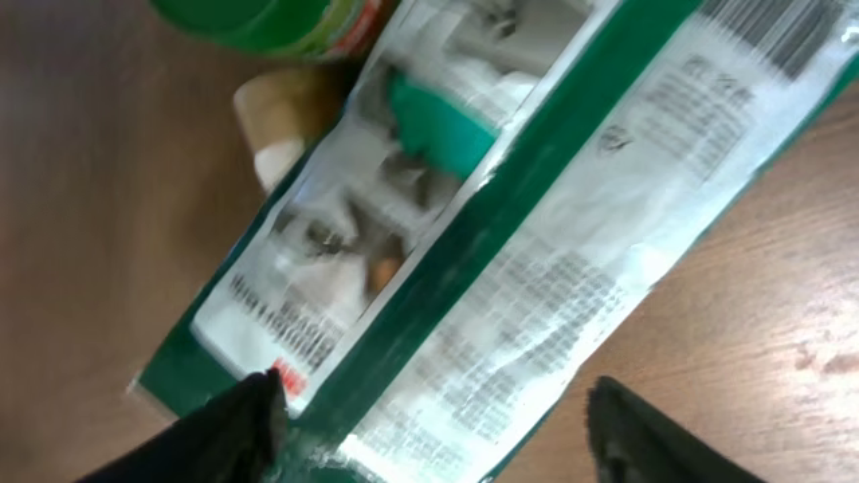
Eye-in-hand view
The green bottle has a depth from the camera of 0.142m.
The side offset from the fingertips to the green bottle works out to 0.040m to the left.
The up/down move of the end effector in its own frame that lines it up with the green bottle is 0.075m up.
